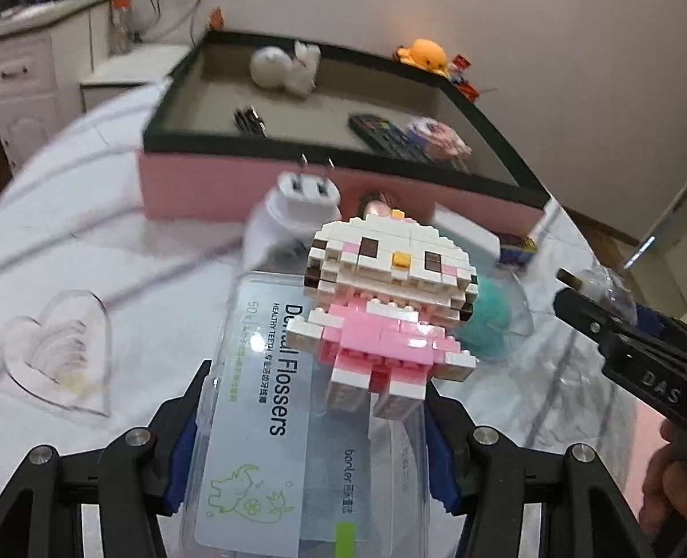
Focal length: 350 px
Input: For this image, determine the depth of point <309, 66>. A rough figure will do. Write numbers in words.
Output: two hundred ninety-seven millimetres
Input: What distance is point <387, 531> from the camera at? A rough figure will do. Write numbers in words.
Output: sixty-seven millimetres
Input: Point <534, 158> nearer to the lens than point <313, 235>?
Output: no
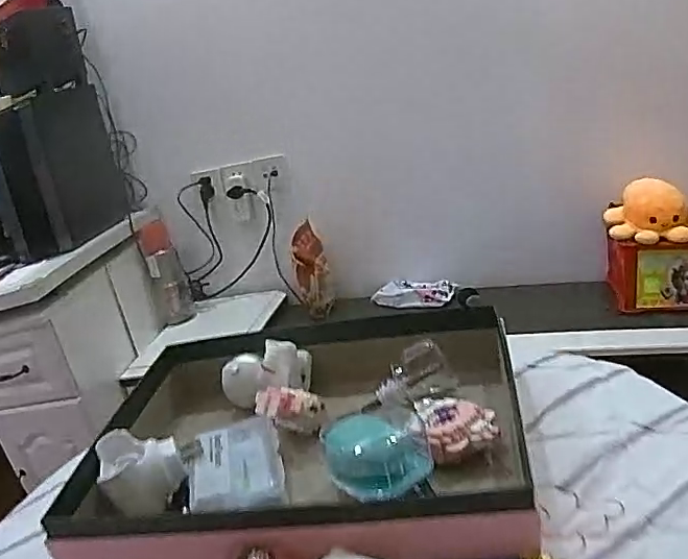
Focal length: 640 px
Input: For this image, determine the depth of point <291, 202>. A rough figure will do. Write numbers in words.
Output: one thousand five hundred eighty-six millimetres
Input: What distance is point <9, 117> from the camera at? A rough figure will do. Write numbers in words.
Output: one thousand two hundred sixty-three millimetres
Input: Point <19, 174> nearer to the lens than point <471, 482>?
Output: no
